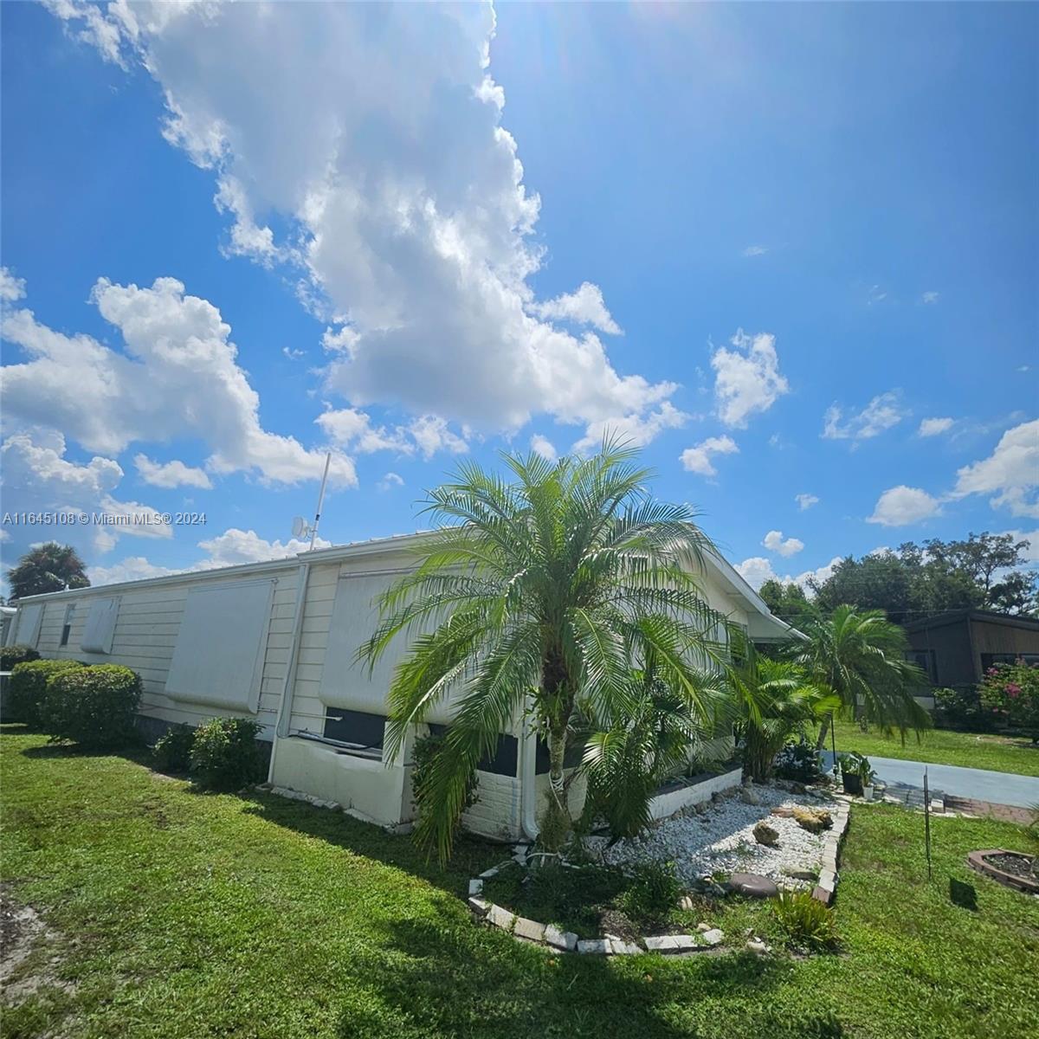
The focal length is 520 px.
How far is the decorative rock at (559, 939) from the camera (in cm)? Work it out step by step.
Opposite edges: (544, 933), (577, 945)
Actual span ≈ 26.1 cm
Apparent span = √((577 − 544)² + (945 − 933)²) = 35 px
Depth = focal length × actual span / apparent span = 520 × 26.1 / 35 = 387.8 cm
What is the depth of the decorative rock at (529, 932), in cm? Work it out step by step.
Opposite edges: (513, 926), (545, 935)
Actual span ≈ 25.4 cm
Apparent span = √((545 − 513)² + (935 − 926)²) = 33 px
Depth = focal length × actual span / apparent span = 520 × 25.4 / 33 = 400.2 cm
